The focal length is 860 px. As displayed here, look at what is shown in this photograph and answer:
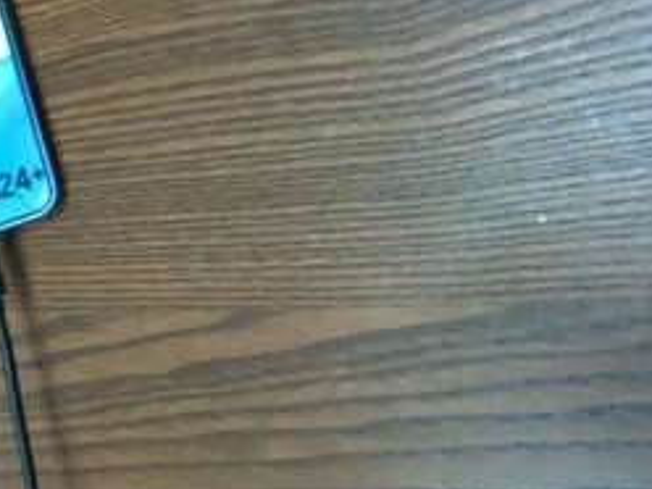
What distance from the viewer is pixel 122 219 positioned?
11.15 inches

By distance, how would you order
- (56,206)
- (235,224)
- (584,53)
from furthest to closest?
1. (56,206)
2. (235,224)
3. (584,53)

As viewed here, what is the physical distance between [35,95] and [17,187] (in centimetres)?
3.4

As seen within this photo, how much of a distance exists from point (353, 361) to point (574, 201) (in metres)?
0.075

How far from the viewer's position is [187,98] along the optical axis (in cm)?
26.7

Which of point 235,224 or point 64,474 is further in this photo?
point 64,474

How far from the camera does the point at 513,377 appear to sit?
0.236 meters

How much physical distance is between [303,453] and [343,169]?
0.288ft

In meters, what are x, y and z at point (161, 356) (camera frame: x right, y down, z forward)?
(-0.056, 0.038, 0.283)

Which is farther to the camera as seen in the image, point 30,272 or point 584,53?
point 30,272

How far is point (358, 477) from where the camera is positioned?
0.258 m

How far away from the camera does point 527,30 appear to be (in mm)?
224

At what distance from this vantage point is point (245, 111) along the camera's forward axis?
0.851 feet

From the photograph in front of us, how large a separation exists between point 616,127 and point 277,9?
3.81 inches

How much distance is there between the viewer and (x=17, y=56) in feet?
0.937

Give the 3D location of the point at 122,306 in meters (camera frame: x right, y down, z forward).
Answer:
(-0.070, 0.021, 0.287)

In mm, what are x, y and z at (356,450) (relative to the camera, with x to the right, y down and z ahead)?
(8, 61, 258)

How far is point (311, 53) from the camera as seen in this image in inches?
9.77

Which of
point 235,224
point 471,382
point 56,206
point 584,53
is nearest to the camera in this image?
point 584,53

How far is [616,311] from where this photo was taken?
22.4cm

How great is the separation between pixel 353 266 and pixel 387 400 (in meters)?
0.039

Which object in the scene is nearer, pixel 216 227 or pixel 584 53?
pixel 584 53

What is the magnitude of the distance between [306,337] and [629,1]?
12.2cm
